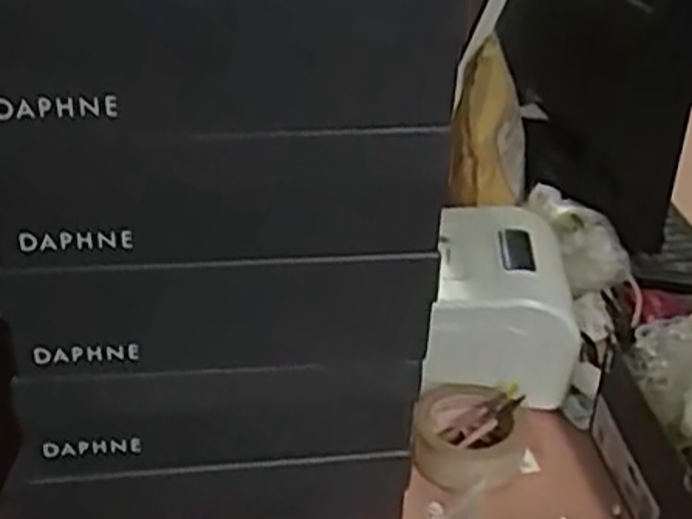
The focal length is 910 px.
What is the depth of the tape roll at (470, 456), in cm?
82.3
